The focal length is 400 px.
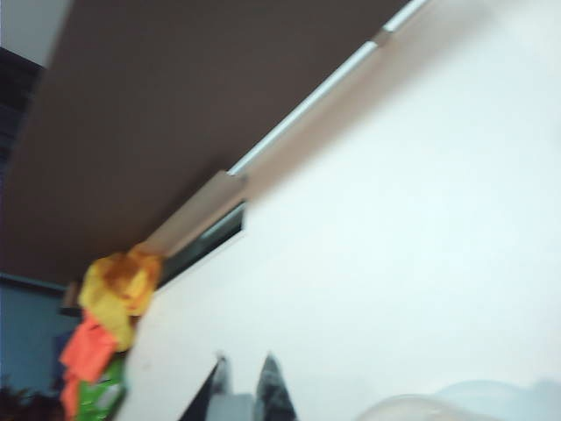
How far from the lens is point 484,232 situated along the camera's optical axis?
12.65 inches

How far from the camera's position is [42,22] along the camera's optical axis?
5.968 feet

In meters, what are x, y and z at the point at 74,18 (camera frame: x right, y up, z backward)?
(-0.250, 0.225, -0.472)

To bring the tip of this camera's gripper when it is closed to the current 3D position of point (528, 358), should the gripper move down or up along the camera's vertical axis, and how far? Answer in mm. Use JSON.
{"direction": "down", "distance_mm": 62}

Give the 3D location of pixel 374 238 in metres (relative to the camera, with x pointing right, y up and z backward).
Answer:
(0.092, -0.030, -0.413)

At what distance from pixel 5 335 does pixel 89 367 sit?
2490 millimetres

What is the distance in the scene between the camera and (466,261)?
324 mm

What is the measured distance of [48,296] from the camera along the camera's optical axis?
2.968 metres

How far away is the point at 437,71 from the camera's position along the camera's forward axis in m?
0.425

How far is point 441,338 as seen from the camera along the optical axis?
0.318 m

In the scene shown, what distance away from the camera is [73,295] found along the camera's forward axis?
1.104 metres

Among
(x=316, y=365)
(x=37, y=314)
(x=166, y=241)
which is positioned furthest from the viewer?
(x=37, y=314)

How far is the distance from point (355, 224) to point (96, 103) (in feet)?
1.353

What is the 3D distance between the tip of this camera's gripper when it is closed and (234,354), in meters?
0.478

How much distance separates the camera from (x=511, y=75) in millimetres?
352

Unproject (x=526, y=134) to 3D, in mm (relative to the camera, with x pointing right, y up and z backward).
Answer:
(194, 60, -323)

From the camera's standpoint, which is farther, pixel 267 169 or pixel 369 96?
pixel 267 169

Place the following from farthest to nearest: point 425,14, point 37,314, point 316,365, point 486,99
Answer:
point 37,314
point 425,14
point 316,365
point 486,99

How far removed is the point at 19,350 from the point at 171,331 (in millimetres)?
2643

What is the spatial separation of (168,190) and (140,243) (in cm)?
22.8

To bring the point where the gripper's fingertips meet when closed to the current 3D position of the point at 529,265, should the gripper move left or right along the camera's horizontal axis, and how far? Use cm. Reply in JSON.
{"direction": "right", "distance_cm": 18.3}

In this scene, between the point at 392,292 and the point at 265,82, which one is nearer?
the point at 392,292

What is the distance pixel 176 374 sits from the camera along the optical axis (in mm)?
652

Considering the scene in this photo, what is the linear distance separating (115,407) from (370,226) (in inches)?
27.29

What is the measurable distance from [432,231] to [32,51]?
212.9 centimetres

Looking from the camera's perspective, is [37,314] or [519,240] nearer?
[519,240]

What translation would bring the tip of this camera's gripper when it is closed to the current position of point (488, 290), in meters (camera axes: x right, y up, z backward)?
(0.162, -0.024, -0.207)
